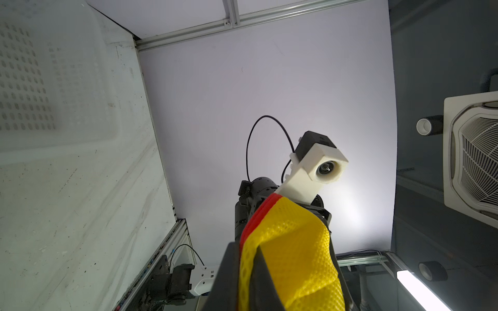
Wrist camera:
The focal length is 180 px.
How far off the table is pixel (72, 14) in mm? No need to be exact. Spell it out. Eighty-three millimetres.
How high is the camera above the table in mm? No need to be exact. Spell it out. Three hundred ninety-four millimetres.
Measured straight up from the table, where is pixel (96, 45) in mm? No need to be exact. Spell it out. Ninety-nine millimetres.
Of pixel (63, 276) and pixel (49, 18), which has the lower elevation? Pixel (63, 276).
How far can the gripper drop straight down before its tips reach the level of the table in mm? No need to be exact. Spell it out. Three hundred seventy-nine millimetres.
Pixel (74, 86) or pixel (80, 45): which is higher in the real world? Pixel (80, 45).
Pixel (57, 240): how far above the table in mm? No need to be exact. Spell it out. Zero millimetres.
